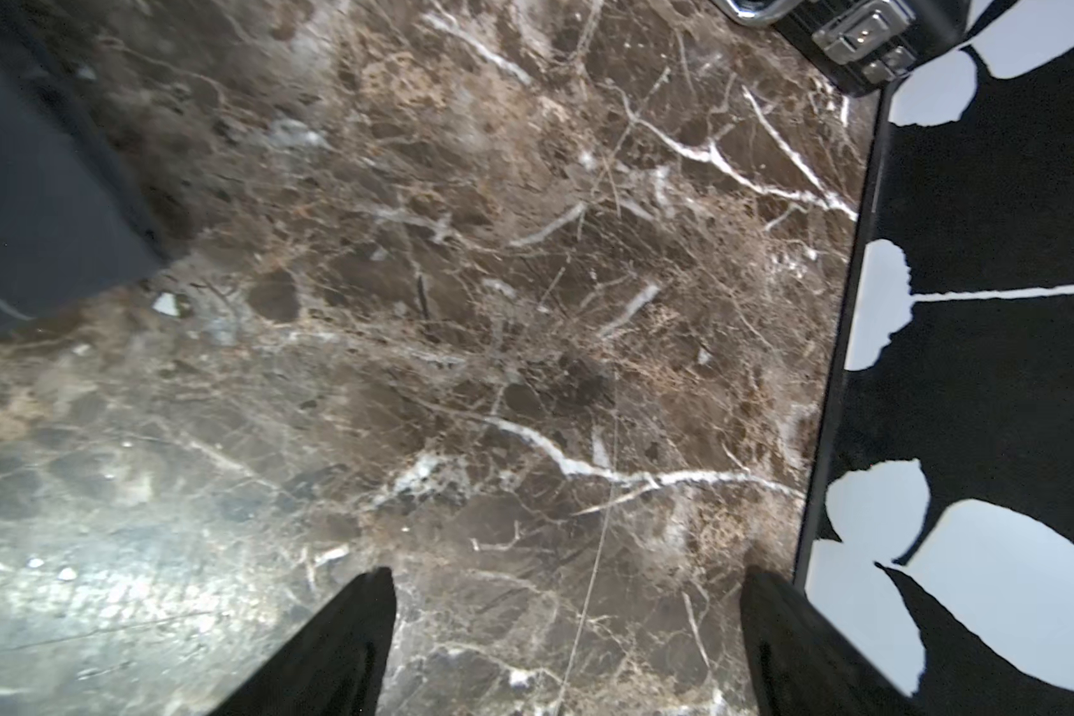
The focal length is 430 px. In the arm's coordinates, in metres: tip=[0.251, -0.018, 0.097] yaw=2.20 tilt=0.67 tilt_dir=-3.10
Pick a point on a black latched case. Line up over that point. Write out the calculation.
Black latched case: pixel (871, 10)
Spot straight below the gripper: (476, 488)
Gap right in the image ≈ 0.196 m
Gap up in the image ≈ 0.226 m
Image right, in the arm's axes = (cos(yaw), sin(yaw)) = (cos(2.20), sin(2.20)) = (-0.589, 0.808)
Image up, in the arm's axes = (-sin(yaw), cos(yaw)) = (-0.808, -0.589)
Move = gap right × image right + gap up × image up = 0.196 × (-0.589, 0.808) + 0.226 × (-0.808, -0.589) = (-0.298, 0.025) m
Target = tip + move = (0.251, -0.018) + (-0.298, 0.025) = (-0.047, 0.007) m
Length of the move = √((-0.298)² + 0.025²) = 0.299 m
Lined up to begin with (within 0.02 m)? 0.299 ≥ 0.02, so no
